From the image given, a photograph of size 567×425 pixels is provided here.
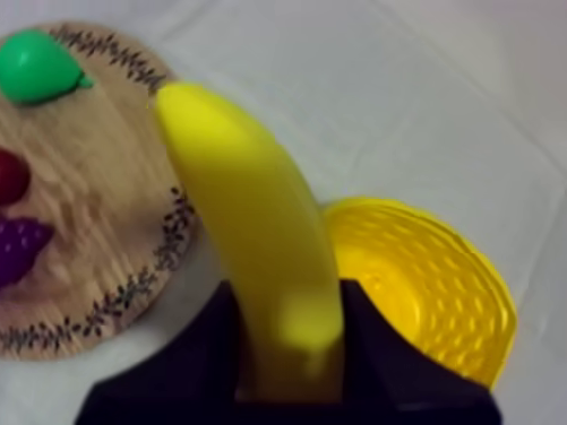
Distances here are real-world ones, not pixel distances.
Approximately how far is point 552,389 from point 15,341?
539 millimetres

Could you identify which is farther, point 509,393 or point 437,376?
point 509,393

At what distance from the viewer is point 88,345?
31.3cm

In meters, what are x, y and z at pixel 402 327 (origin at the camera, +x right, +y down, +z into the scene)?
(0.105, 0.103, 0.374)

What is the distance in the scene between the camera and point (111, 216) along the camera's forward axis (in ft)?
1.126

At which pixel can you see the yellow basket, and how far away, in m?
(446, 283), 0.344 m

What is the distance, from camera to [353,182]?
0.397m

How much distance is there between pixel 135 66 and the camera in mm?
365

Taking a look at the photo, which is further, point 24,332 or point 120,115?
point 120,115

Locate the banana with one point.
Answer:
(246, 204)

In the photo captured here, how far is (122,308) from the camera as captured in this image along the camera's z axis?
0.325 meters

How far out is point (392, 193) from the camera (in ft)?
1.321

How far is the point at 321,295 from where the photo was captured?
11.2cm

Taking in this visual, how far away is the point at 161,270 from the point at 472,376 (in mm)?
257

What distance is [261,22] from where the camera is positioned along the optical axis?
41.3cm

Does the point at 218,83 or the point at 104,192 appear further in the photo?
the point at 218,83

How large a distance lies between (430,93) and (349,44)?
3.97 inches

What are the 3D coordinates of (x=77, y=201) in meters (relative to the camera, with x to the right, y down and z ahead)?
(-0.173, -0.009, 0.342)

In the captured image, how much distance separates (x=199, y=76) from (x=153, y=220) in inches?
5.58
